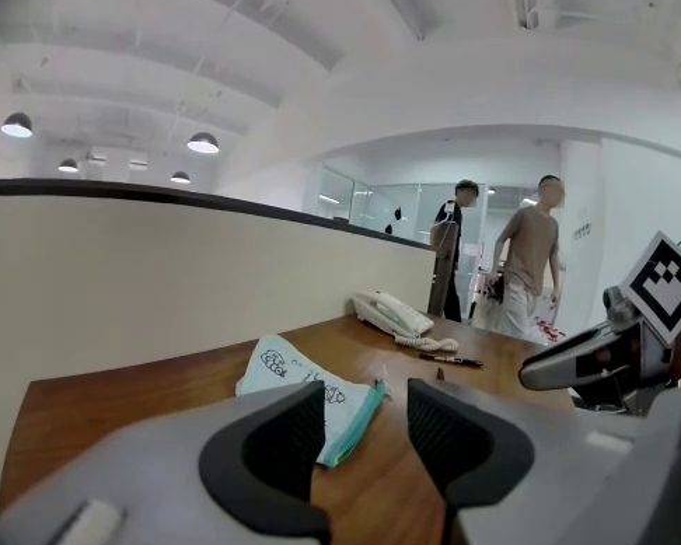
Q: How far off is the spot at (566, 308) from whoever took this picture? I need it in feet.
A: 4.7
Q: How far off is the spot at (367, 142) from whoever took this picture? I need it in feet.
A: 7.4
Q: How far off is the spot at (243, 114) from whoever took this picture? I need it in feet.
A: 11.4
Q: How far off is the spot at (395, 422) from whoever took this picture? I need it in feet.
A: 0.8
